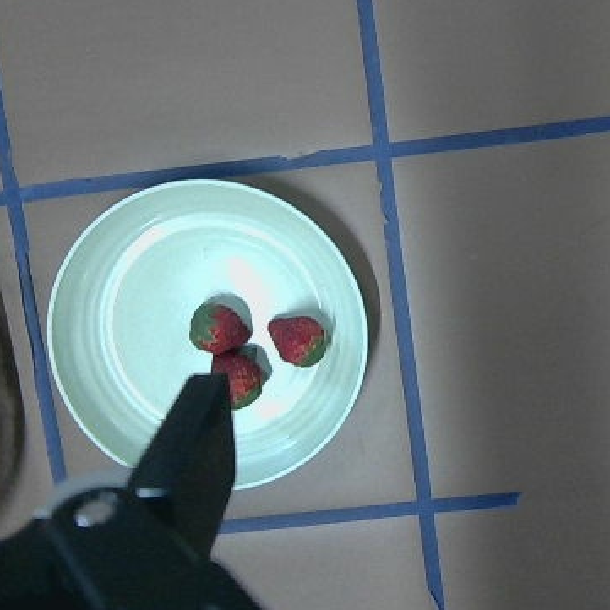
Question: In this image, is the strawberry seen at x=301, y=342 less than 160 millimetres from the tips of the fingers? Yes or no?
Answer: no

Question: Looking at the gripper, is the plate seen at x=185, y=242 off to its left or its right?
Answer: From what I can see, left.

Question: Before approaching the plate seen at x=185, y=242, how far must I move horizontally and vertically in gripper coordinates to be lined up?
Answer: To center the plate seen at x=185, y=242 on the tool axis, the gripper moves 16.0 centimetres left and 5.4 centimetres down.

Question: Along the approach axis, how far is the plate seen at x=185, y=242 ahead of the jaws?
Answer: Approx. 32.8 centimetres.

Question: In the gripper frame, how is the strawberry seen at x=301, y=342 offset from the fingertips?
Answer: Move 8.4 centimetres left, 10.8 centimetres down and 29.8 centimetres forward.

